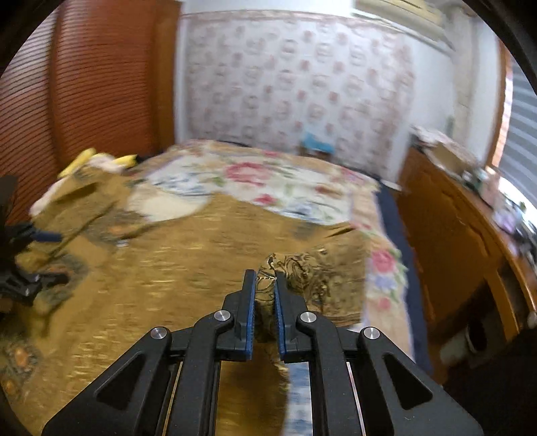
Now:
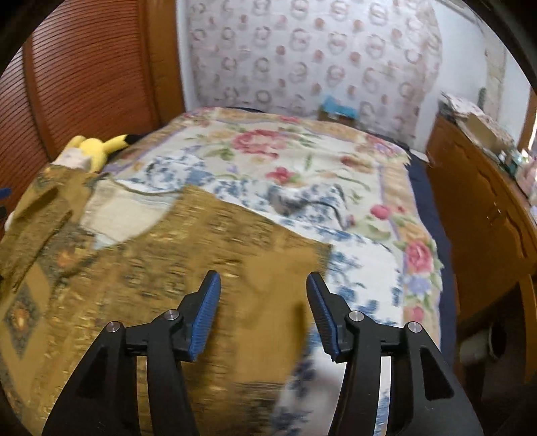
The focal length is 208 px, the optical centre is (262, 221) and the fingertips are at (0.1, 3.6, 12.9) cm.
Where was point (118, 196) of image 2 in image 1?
[158, 194]
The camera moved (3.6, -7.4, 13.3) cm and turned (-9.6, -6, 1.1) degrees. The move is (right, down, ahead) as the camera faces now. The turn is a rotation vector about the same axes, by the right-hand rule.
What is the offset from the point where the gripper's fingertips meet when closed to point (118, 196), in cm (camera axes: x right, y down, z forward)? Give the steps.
Same point in image 1: (158, 194)
Lens distortion: too large to triangulate
Estimated depth ≈ 23.4 cm
Right of the camera ≈ -20.0 cm
Down from the camera ≈ -3.5 cm
Offset = (right, down, depth) - fingertips = (-20.0, -3.5, 23.4) - (0.1, 3.6, 12.9) = (-20.1, -7.1, 10.5) cm
Would closing now pinch that exact spot? no
